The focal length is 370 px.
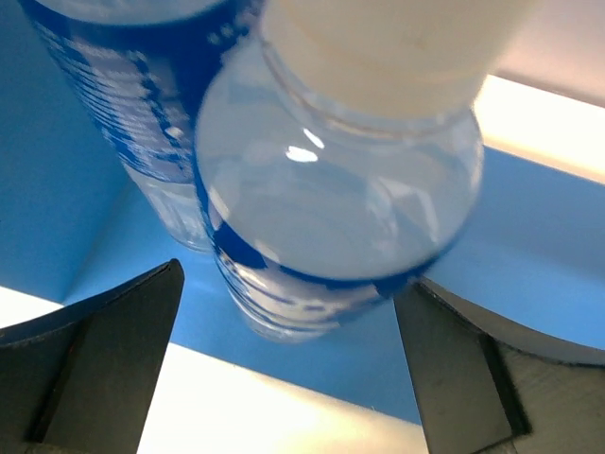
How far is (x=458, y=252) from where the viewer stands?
239mm

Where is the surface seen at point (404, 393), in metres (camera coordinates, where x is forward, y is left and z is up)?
(0.206, -0.058, -0.092)

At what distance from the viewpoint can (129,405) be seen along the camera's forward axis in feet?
0.35

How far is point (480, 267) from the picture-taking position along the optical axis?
23.7 cm

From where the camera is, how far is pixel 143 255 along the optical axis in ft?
0.71

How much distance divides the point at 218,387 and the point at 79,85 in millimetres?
170

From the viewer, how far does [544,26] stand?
0.866ft

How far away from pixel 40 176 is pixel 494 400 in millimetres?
180

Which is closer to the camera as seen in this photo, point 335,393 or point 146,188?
point 146,188

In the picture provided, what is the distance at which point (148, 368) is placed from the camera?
0.12 m

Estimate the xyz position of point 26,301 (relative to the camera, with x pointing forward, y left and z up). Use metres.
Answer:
(0.212, 0.159, -0.042)

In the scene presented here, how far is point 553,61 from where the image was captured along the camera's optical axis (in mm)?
286

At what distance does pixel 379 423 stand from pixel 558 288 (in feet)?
0.47

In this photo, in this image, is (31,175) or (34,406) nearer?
(34,406)

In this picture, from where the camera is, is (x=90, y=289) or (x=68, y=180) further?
(x=90, y=289)

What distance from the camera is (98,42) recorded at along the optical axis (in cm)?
7.5

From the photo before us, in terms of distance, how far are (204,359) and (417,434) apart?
0.421ft

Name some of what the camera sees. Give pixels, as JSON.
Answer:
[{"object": "clear plastic water bottle", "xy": [331, 208]}]
